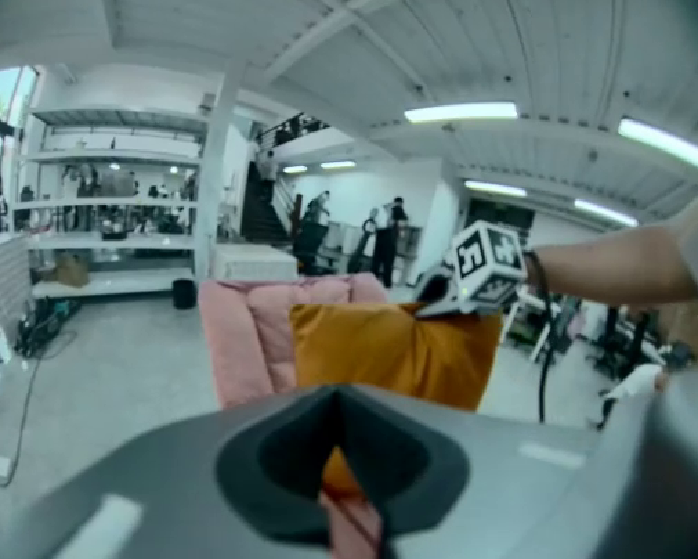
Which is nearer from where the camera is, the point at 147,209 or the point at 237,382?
the point at 237,382

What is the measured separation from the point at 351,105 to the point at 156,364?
377.8 centimetres

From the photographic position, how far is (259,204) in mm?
4133

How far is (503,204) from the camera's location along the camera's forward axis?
13.867ft

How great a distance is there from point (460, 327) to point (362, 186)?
4.76 metres

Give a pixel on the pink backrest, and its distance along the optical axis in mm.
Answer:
(241, 336), 420 mm

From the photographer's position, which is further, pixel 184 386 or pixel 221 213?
pixel 221 213

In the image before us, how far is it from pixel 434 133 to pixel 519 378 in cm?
355.5

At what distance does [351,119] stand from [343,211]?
2160 mm

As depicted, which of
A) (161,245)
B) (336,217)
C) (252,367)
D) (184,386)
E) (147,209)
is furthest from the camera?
(336,217)

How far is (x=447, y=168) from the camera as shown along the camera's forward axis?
12.353 ft

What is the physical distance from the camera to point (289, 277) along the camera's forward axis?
1698 millimetres

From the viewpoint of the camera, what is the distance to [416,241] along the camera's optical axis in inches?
159.73

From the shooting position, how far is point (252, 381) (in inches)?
15.18

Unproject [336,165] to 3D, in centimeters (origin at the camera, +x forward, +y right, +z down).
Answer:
(467.8, -27.3, -277.1)

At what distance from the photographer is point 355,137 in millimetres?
3179

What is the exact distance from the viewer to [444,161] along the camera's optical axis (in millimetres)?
3619

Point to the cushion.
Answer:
(394,352)

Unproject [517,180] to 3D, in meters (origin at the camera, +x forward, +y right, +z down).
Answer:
(3.269, 3.307, -1.920)
